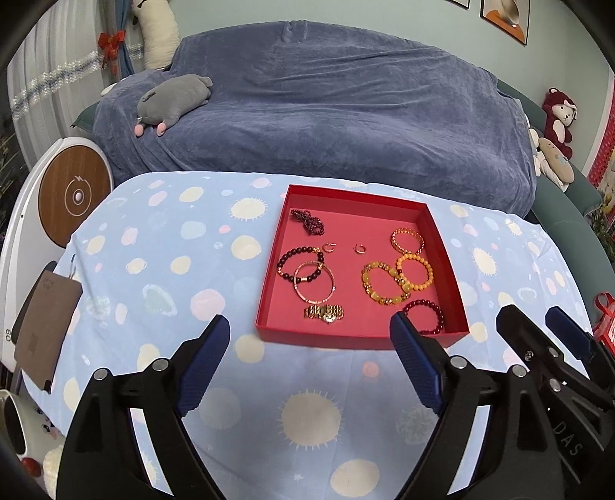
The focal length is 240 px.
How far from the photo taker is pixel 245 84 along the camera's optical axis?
1019 millimetres

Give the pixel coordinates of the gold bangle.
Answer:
(314, 283)

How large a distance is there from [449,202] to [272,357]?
491 millimetres

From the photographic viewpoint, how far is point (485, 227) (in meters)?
0.428

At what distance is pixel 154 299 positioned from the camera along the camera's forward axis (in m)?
0.272

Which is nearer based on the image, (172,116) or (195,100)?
(172,116)

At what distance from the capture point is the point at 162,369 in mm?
65

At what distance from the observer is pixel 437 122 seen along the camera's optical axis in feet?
3.106

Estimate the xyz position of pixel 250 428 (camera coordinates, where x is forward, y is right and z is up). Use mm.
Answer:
(185, -58, -181)

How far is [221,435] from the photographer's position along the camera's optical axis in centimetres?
17.5

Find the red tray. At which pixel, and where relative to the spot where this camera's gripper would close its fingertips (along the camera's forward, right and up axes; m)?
(446,265), offset (0.161, 0.194, 0.012)

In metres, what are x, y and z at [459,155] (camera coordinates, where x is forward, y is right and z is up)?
(0.806, 0.650, 0.405)

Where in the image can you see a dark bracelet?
(286, 264)

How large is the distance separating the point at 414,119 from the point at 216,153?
931 mm

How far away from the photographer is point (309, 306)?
28.2 centimetres

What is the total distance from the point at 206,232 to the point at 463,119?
1336 mm

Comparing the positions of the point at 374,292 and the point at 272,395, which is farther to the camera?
the point at 374,292

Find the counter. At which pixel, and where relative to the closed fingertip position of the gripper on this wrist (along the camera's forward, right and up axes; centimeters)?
[162, 269], offset (17.4, -21.8, 0.5)

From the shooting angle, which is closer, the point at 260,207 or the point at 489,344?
the point at 489,344

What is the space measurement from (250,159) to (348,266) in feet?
2.228

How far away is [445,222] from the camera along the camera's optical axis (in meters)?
0.424

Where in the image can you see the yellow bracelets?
(384,285)
